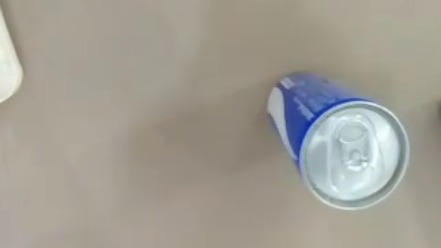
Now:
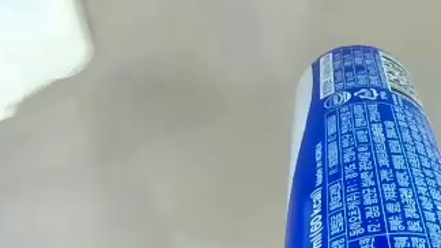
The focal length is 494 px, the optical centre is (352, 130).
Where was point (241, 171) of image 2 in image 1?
[175, 169]
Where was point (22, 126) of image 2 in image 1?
out of view
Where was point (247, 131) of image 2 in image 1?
[174, 129]
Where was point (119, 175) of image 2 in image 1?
[62, 195]
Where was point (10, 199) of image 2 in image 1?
out of view
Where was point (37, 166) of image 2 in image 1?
out of view
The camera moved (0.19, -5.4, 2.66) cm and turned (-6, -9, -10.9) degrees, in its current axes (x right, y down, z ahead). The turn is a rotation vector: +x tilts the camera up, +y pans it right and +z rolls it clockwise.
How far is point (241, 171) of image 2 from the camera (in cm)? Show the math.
Same point in image 1: (175, 169)
Lens distortion: too large to triangulate
Estimated depth ≈ 32.3 cm
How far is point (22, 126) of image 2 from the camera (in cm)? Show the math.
Same point in image 1: out of view, so can't triangulate
Estimated depth ≈ 30.0 cm
